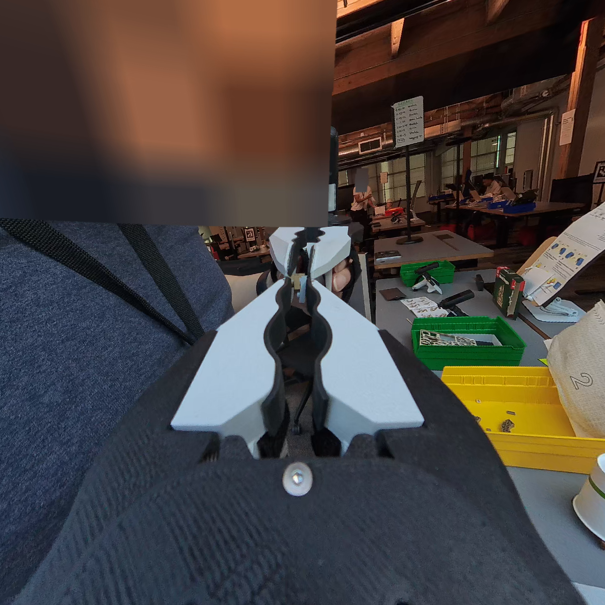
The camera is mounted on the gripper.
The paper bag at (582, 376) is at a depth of 521mm.
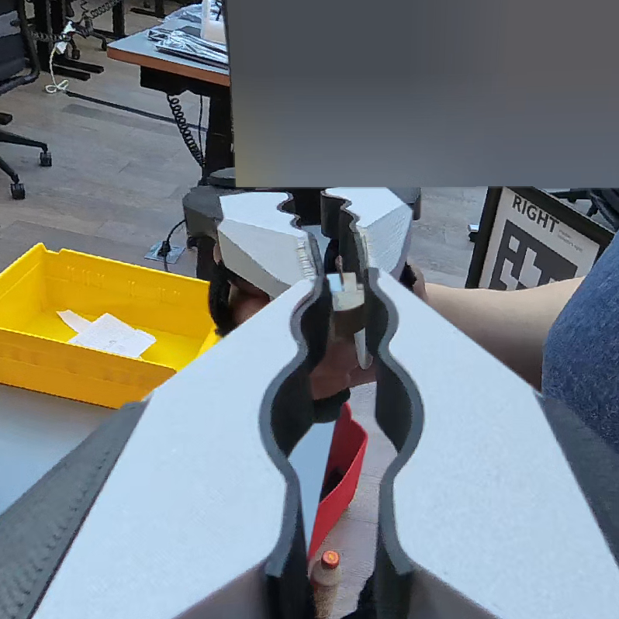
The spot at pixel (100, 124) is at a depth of 3691mm.
